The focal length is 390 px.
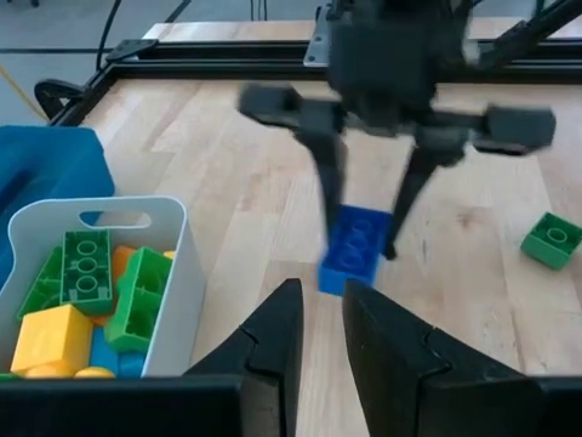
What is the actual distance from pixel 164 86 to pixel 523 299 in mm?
492

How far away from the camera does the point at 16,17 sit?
3.170m

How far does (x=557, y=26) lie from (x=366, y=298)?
1.569 feet

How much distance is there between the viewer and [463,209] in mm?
354

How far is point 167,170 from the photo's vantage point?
1.397 feet

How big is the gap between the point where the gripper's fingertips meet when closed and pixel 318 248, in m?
0.232

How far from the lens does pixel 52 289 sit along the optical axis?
285 mm

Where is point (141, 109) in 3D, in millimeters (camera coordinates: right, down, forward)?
(-197, -142, 510)

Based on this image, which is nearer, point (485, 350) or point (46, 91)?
point (485, 350)

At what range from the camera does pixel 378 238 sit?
0.825 feet

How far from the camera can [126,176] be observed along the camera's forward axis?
0.426 meters

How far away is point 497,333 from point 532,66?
34.4cm

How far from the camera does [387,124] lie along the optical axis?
0.797 feet

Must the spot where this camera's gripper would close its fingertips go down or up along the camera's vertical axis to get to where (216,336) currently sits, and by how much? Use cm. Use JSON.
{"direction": "down", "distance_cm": 7.0}

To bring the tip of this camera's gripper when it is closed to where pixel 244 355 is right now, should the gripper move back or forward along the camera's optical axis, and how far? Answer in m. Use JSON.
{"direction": "back", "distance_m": 0.046}

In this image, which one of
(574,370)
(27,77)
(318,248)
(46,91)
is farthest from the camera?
(27,77)

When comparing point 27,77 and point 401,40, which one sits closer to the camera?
point 401,40

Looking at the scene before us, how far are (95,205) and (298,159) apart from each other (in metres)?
0.208

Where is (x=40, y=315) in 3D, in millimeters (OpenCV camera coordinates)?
(-163, 63, 248)

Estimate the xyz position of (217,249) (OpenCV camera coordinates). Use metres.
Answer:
(-0.066, 0.028, 0.350)

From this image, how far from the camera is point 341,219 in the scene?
0.861 ft

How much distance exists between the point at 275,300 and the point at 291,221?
10.82 inches

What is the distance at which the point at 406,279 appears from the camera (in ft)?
1.028

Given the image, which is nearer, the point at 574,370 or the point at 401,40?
the point at 401,40

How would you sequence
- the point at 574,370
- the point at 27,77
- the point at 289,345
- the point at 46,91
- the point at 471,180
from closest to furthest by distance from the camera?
the point at 289,345 → the point at 574,370 → the point at 471,180 → the point at 46,91 → the point at 27,77

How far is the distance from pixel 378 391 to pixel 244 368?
0.103 feet

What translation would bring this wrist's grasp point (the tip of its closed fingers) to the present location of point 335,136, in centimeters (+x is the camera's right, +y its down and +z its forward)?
(1.9, -7.0, 13.2)
